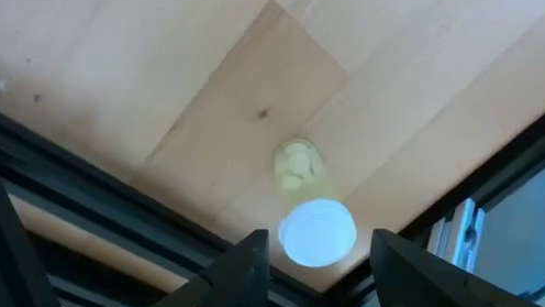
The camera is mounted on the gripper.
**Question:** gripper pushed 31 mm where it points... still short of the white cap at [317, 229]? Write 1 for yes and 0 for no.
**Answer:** 0

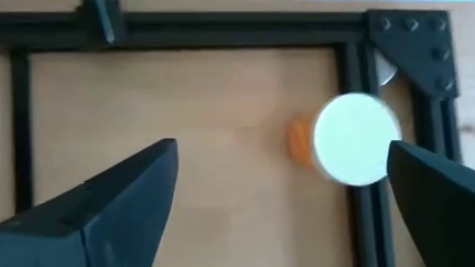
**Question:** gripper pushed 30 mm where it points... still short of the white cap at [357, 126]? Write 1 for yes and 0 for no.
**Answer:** 1

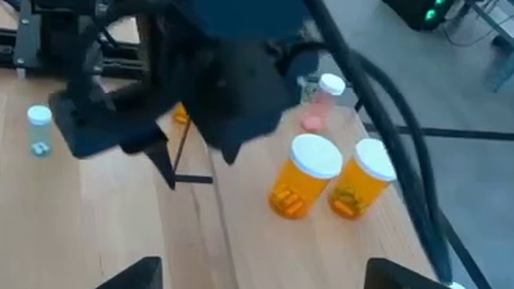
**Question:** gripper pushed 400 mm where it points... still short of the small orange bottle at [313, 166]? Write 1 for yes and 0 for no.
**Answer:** 0

